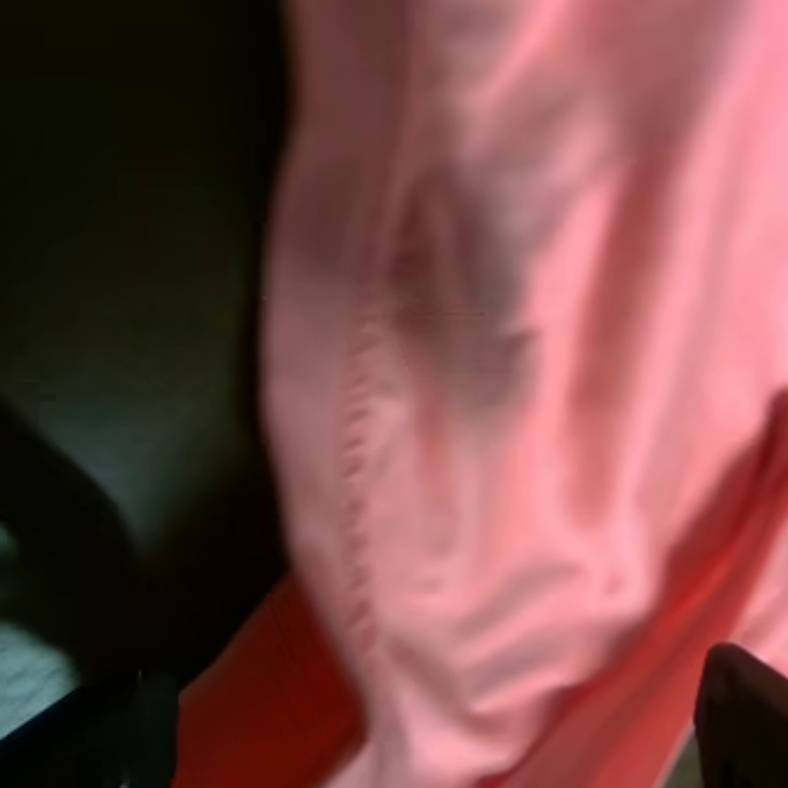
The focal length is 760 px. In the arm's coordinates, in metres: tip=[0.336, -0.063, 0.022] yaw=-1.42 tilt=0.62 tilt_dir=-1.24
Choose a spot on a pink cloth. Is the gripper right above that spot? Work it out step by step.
Pink cloth: at (710, 323)
Spot straight below the gripper: (341, 614)
Gap right in the picture ≈ 0.067 m
Gap up in the picture ≈ 0.037 m
Picture right, in the arm's axes = (cos(yaw), sin(yaw)) = (cos(-1.42), sin(-1.42)) = (0.150, -0.989)
Picture up, in the arm's axes = (-sin(yaw), cos(yaw)) = (0.989, 0.150)
Move = gap right × picture right + gap up × picture up = 0.067 × (0.150, -0.989) + 0.037 × (0.989, 0.150) = (0.047, -0.061) m
Goal = tip + move = (0.336, -0.063) + (0.047, -0.061) = (0.383, -0.124) m
Length of the move = √(0.047² + (-0.061)²) = 0.077 m
Lined up (within 0.02 m)? 0.077 ≥ 0.02, so no
